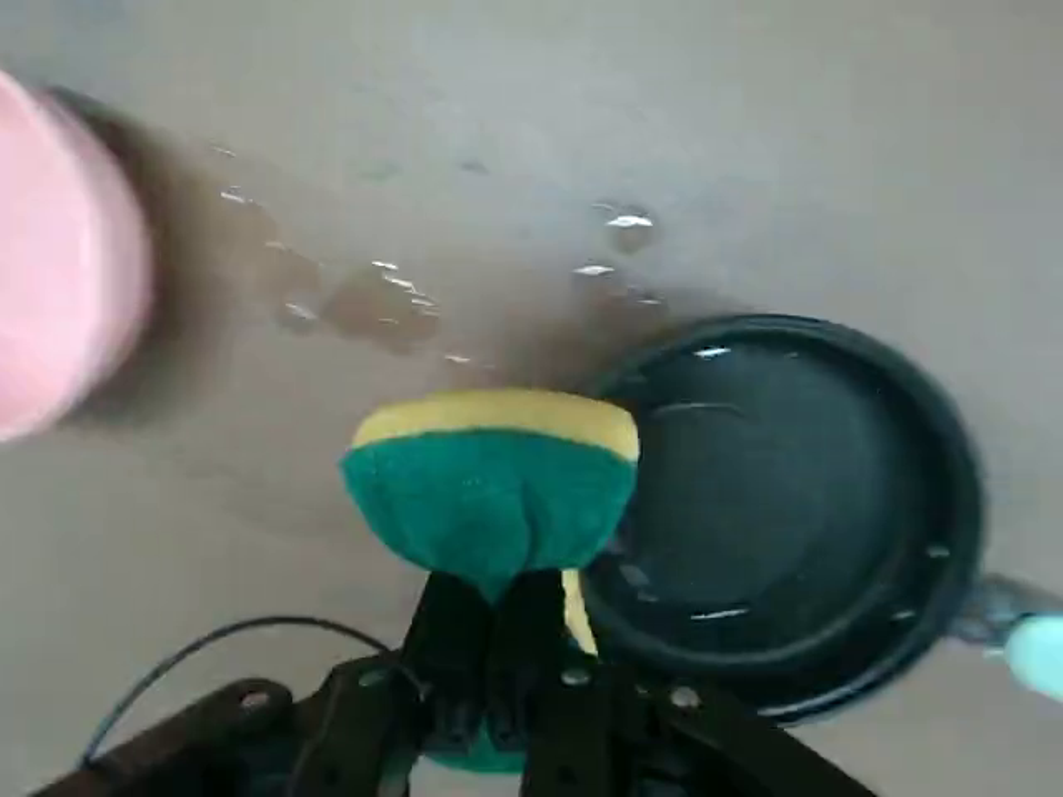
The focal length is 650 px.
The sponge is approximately 2.4 inches in width.
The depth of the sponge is 5.4 inches.
